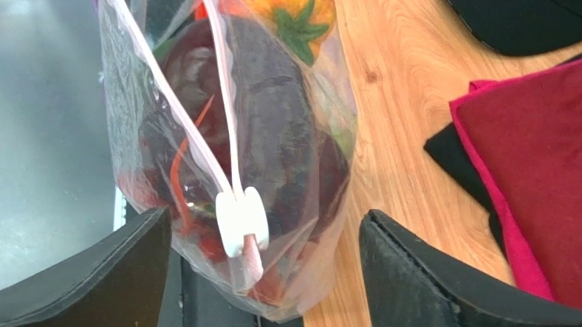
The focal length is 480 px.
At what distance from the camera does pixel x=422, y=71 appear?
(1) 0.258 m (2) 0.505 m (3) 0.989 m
2
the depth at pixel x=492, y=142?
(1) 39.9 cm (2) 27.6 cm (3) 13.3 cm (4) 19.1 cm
1
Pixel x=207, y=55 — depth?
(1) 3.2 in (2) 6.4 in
2
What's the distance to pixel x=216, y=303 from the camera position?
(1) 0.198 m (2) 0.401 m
2
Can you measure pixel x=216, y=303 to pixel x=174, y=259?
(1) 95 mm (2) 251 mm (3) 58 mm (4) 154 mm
3
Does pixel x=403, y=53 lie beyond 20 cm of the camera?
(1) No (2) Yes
2
